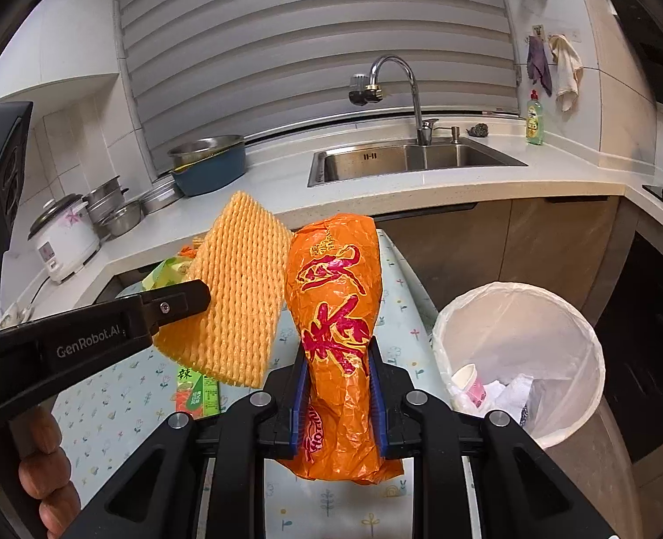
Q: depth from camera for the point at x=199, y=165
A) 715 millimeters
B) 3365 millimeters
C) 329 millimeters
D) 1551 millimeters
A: A
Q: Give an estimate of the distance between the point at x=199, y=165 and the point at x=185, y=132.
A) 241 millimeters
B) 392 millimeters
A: B
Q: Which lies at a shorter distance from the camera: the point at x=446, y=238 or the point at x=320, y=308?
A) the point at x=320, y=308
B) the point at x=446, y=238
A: A
